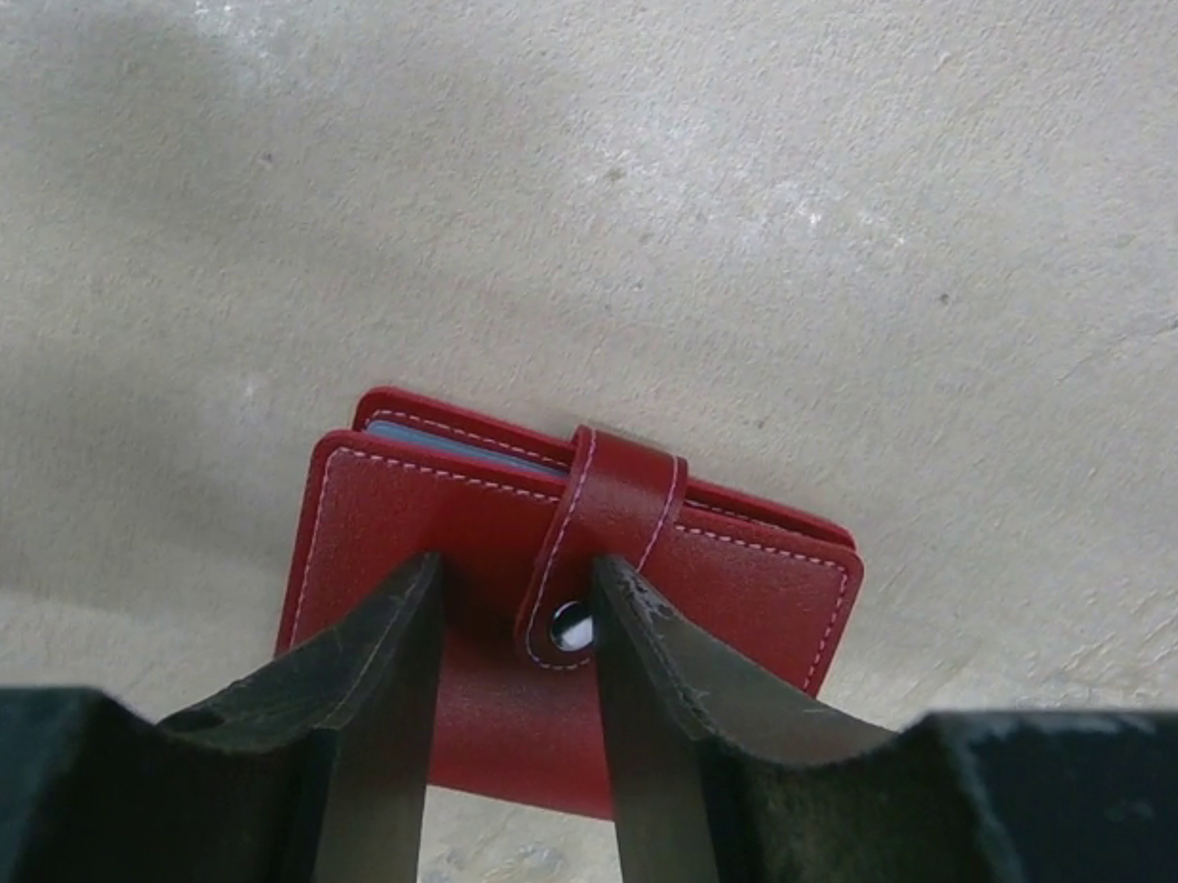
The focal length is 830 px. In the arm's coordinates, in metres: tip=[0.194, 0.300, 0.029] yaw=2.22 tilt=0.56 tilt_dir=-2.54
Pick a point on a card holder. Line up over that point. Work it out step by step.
Card holder: at (412, 522)
Spot straight below the gripper: (518, 572)
Offset right in the picture ≈ -0.020 m
Offset up in the picture ≈ 0.010 m
Picture right, in the arm's axes = (cos(yaw), sin(yaw)) = (cos(2.22), sin(2.22)) = (-0.605, 0.797)
Picture up, in the arm's axes = (-sin(yaw), cos(yaw)) = (-0.797, -0.605)
Move = offset right * picture right + offset up * picture up = -0.020 * (-0.605, 0.797) + 0.010 * (-0.797, -0.605) = (0.004, -0.022) m
Target = tip + move = (0.194, 0.300) + (0.004, -0.022) = (0.198, 0.278) m
Length of the move = sqrt(0.004^2 + (-0.022)^2) = 0.022 m
Lined up before the move (within 0.02 m)? 0.022 >= 0.02, so no
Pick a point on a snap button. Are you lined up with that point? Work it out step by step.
Snap button: at (569, 628)
Spot straight below the gripper: (518, 572)
Offset right in the picture ≈ 0.009 m
Offset up in the picture ≈ -0.011 m
Picture right, in the arm's axes = (cos(yaw), sin(yaw)) = (cos(2.22), sin(2.22)) = (-0.605, 0.797)
Picture up, in the arm's axes = (-sin(yaw), cos(yaw)) = (-0.797, -0.605)
Move = offset right * picture right + offset up * picture up = 0.009 * (-0.605, 0.797) + (-0.011) * (-0.797, -0.605) = (0.003, 0.014) m
Target = tip + move = (0.194, 0.300) + (0.003, 0.014) = (0.197, 0.314) m
Length of the move = sqrt(0.003^2 + 0.014^2) = 0.014 m
Lined up (within 0.02 m)? 0.014 < 0.02, so yes
